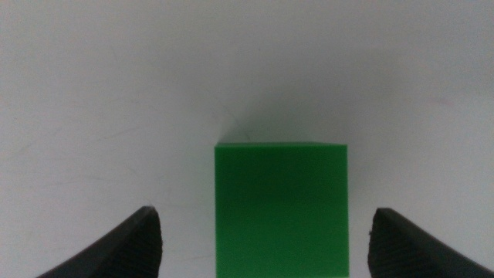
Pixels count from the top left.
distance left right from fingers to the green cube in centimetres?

Right 0.7 cm.

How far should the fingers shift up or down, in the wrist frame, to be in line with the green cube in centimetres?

Up 0.5 cm.

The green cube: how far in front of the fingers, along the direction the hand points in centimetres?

0.9 cm.

